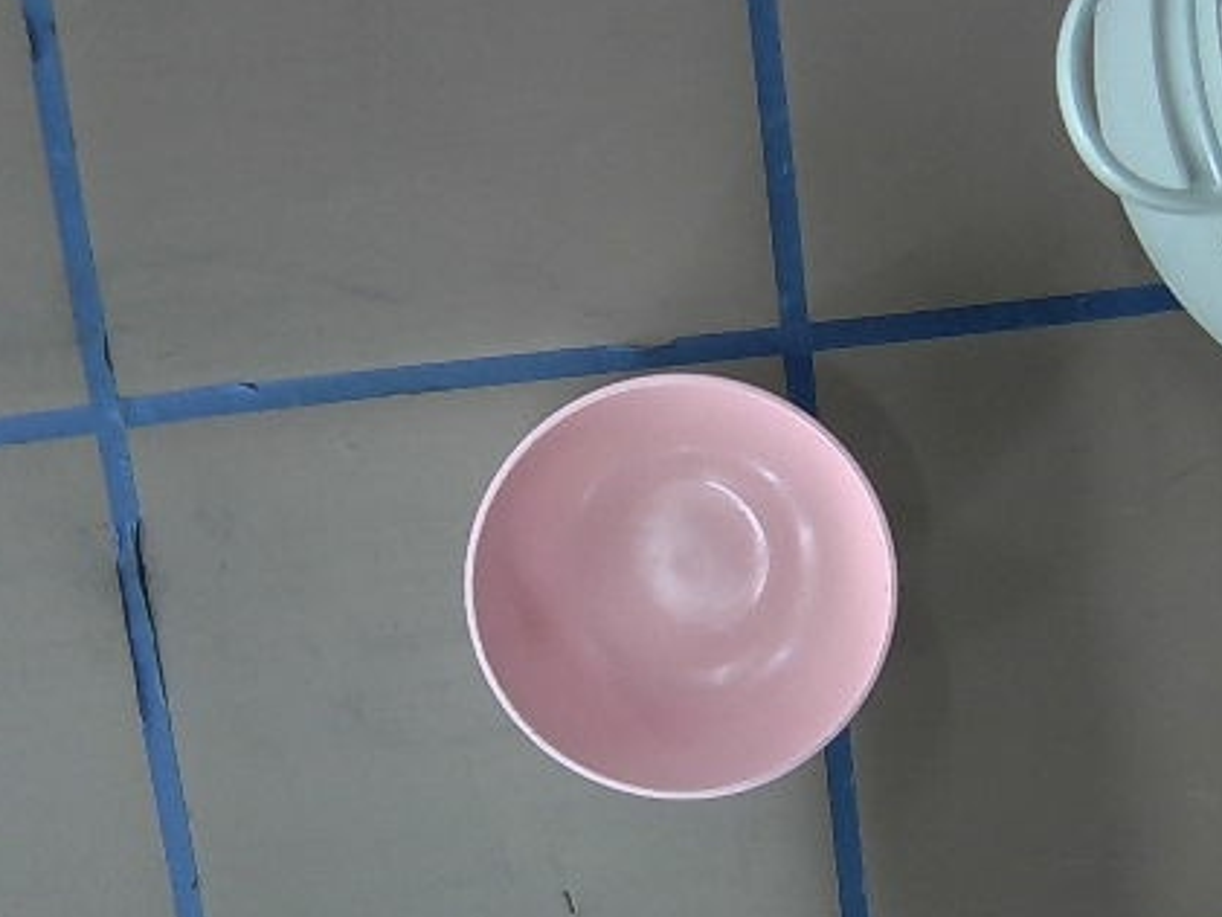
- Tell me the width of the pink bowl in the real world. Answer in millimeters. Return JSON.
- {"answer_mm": 134}
